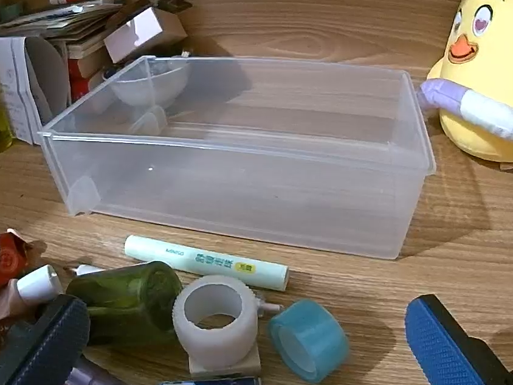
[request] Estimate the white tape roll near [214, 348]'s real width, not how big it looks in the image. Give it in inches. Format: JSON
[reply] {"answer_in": 1.4}
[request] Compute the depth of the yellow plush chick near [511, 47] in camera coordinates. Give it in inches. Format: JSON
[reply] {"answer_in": 8.8}
